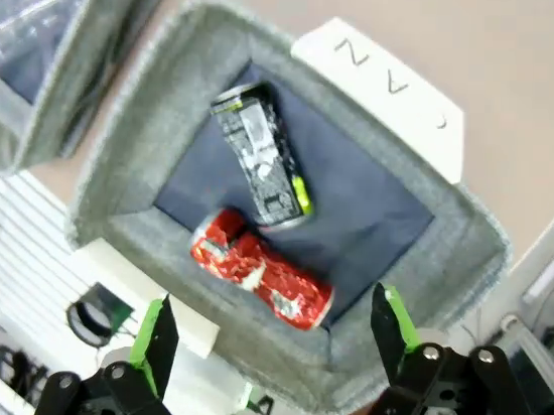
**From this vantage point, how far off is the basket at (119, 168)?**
The depth is 292 mm.

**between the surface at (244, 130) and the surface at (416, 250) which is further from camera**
It's the surface at (416, 250).

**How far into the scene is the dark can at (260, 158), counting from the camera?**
It's 277 mm away.

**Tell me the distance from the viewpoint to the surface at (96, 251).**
275 mm from the camera.

